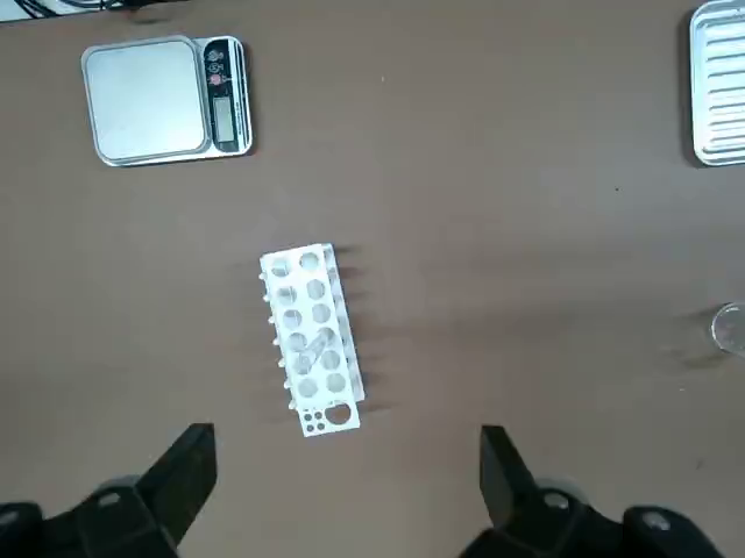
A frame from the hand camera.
The length of the white rack @ 311,340 is about 22.5 cm.
From the lens, the white rack @ 311,340 is about 53.0 cm away.
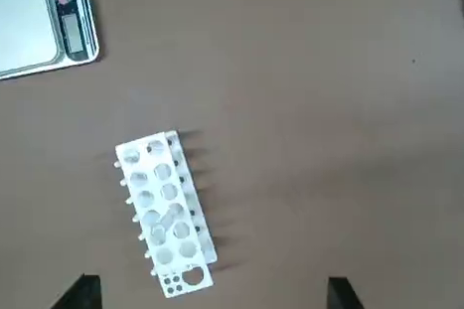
The length of the rack @ 164,211 is about 22.6 cm.
From the lens, the rack @ 164,211 is about 52.5 cm away.
